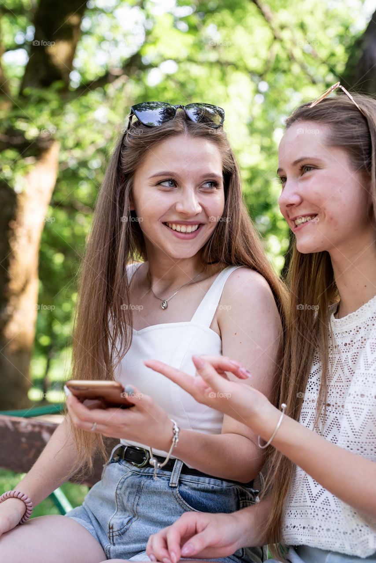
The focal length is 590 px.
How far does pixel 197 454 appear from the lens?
1770 millimetres

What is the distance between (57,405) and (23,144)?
4.00 m

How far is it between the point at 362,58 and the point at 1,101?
185 inches

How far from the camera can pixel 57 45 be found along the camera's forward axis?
6.83 metres

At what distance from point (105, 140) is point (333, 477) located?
5791 mm

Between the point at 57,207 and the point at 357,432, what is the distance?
7.66 m

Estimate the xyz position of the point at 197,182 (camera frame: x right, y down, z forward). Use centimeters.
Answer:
(4, -40, 237)

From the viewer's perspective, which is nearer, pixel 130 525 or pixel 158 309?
pixel 130 525

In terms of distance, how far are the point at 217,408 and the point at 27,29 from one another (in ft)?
24.9

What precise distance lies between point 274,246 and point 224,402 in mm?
4308

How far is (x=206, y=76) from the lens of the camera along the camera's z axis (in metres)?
8.20

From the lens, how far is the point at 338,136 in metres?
1.90

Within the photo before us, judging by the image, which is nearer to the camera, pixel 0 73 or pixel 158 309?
pixel 158 309

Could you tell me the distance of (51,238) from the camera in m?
9.36

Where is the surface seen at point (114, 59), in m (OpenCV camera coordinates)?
(-1.01, -3.03, 8.05)

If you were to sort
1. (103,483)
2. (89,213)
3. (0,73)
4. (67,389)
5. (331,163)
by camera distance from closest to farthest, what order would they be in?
(67,389)
(331,163)
(103,483)
(0,73)
(89,213)

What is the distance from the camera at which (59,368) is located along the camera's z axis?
844 inches

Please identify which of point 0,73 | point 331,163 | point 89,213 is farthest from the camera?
point 89,213

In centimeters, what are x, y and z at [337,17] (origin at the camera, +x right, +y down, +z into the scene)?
(182, -322, 720)

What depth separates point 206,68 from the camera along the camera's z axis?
26.8 feet

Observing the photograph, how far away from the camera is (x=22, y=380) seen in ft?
22.1

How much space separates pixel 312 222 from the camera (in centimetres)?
192

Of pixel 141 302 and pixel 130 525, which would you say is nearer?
pixel 130 525
